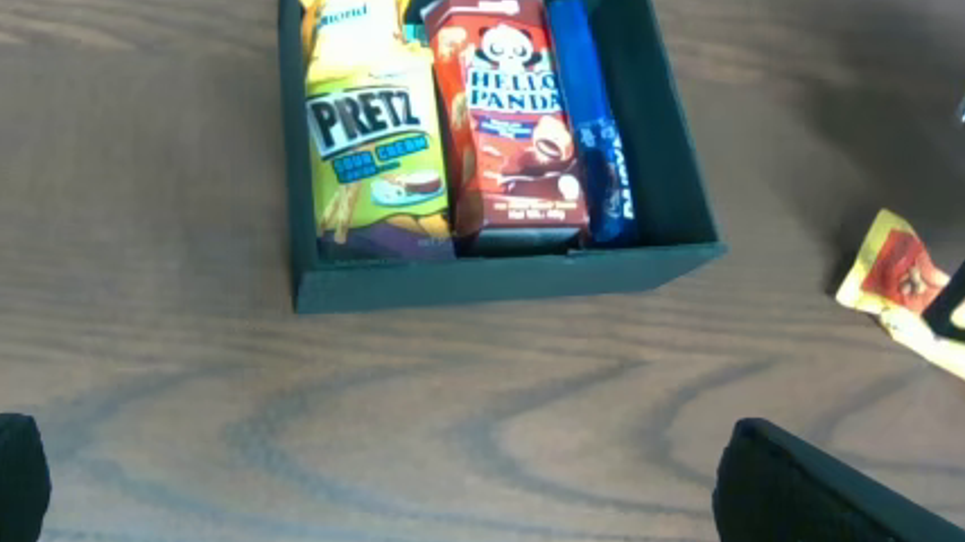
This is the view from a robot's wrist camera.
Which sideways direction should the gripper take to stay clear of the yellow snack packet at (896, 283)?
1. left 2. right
1
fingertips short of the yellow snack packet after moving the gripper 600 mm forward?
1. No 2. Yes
1
